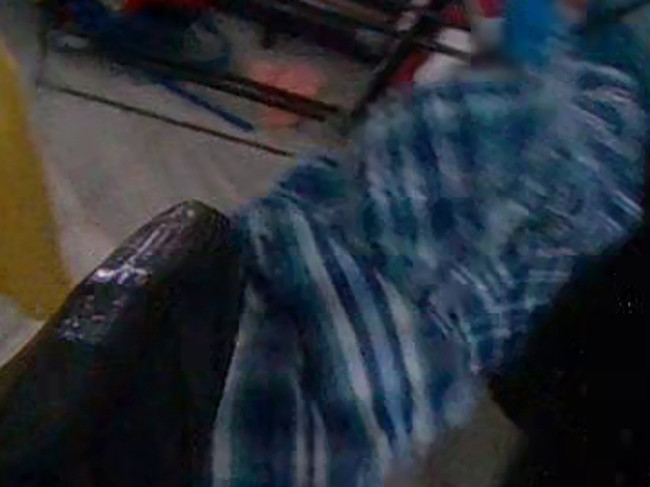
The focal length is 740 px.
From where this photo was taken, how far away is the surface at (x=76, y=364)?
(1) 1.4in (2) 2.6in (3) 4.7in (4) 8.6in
(2)
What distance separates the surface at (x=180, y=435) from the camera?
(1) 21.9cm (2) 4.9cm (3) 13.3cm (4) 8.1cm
(4)
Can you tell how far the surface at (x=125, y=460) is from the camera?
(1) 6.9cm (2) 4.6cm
(1)
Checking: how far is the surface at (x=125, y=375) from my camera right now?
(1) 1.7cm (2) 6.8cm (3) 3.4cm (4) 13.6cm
(2)
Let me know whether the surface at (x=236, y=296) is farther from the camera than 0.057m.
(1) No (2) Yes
(2)
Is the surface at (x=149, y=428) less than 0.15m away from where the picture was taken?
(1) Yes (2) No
(1)
